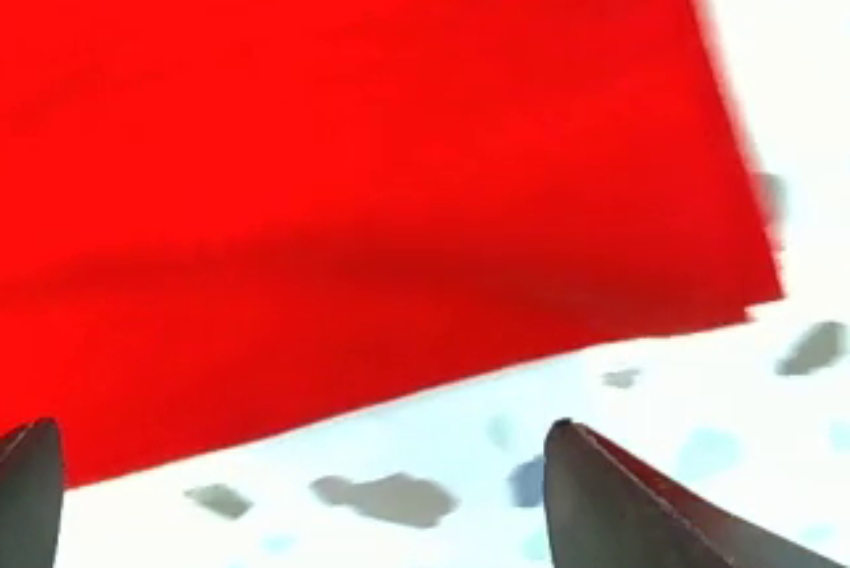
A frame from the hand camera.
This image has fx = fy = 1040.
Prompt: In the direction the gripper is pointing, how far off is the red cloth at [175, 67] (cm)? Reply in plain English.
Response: The remaining forward travel before the fingers are even with the red cloth is 9.6 centimeters.

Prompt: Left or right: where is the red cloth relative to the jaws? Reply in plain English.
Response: Measured against the claw, the red cloth lies left.

